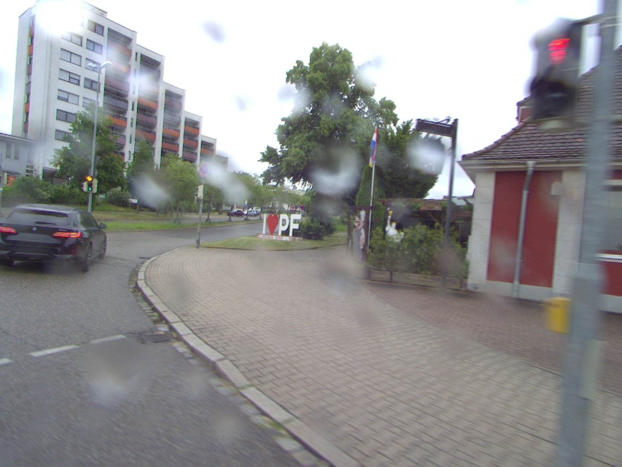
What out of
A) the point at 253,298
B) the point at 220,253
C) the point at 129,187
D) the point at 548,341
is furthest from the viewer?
the point at 129,187

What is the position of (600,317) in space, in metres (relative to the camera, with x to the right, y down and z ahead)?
(1.60, 0.45, 2.14)

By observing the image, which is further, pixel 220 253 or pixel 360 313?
pixel 220 253

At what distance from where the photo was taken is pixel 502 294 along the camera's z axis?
9.71 meters

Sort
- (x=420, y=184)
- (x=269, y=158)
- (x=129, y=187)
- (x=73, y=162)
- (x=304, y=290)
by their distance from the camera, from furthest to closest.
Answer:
1. (x=129, y=187)
2. (x=73, y=162)
3. (x=269, y=158)
4. (x=420, y=184)
5. (x=304, y=290)

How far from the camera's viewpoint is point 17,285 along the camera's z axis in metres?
7.31

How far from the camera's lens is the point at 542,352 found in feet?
17.5

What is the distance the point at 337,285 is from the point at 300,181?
23.3 m

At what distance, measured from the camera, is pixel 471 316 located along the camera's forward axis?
23.6ft

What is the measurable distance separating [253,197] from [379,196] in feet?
127

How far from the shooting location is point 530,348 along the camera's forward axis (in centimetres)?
548

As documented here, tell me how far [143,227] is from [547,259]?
88.2 ft

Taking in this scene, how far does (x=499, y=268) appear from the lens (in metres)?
9.86

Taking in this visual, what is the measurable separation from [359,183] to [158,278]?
13537 millimetres

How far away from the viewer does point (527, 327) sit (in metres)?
6.71

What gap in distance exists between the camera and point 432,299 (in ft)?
28.6

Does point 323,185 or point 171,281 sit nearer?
point 171,281

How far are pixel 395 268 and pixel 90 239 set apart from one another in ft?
25.2

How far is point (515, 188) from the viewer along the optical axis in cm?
975

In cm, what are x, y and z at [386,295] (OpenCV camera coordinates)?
(175, 139, 890)

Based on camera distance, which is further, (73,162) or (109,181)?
(109,181)

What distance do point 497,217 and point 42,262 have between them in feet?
35.1

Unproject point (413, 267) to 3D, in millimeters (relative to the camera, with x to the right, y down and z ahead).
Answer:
(2831, 893, 10582)
